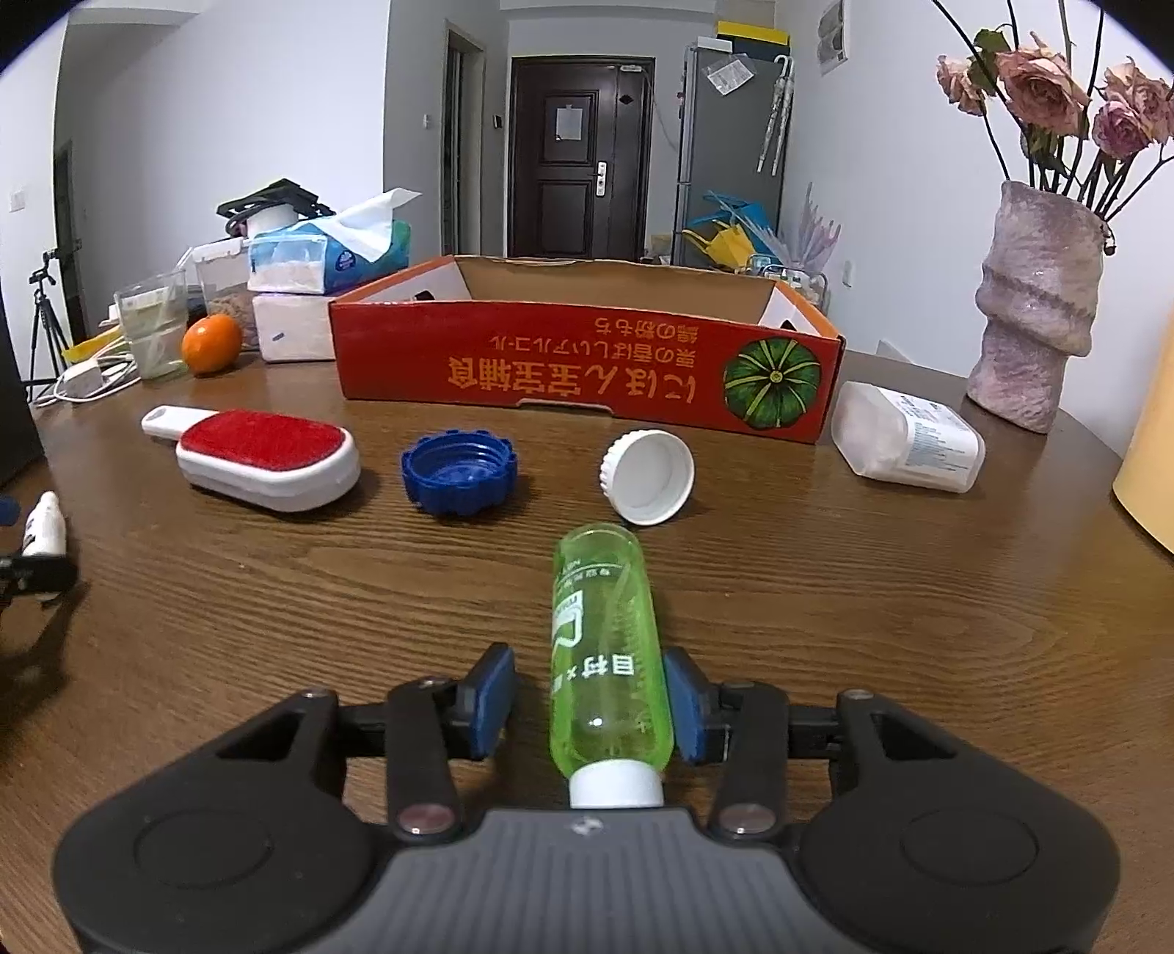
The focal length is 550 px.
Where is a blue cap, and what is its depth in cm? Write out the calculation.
Pixel: (459, 475)
Endpoints: (401, 473), (517, 473)
Apparent size = 517 − 401 = 116 px
Real size ≈ 5.1 cm
Depth = focal length × real size / apparent size = 550 × 5.1 / 116 = 24.2 cm
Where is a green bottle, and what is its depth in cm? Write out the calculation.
Pixel: (604, 644)
Endpoints: (552, 666), (662, 666)
Apparent size = 662 − 552 = 110 px
Real size ≈ 2.6 cm
Depth = focal length × real size / apparent size = 550 × 2.6 / 110 = 13.0 cm
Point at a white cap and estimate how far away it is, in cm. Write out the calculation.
Pixel: (649, 477)
Endpoints: (646, 429), (646, 526)
Apparent size = 526 − 429 = 97 px
Real size ≈ 4.3 cm
Depth = focal length × real size / apparent size = 550 × 4.3 / 97 = 24.4 cm
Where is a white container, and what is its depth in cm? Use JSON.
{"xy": [905, 445], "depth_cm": 26.1}
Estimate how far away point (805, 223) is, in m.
1.975
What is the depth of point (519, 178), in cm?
386.1
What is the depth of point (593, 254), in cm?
419.9
